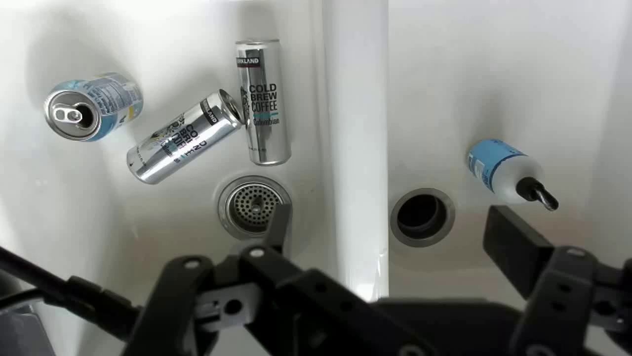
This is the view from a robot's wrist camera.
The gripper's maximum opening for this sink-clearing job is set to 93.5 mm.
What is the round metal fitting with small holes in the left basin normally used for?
It lets water drain away while catching bits of food and debris.
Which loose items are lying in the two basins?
Three cans and a small bottle.
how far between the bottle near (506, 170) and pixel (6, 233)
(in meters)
0.705 m
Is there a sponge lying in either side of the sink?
No, there isn't one.
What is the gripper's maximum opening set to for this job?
The gripper's maximum opening is set to 93.5 mm.
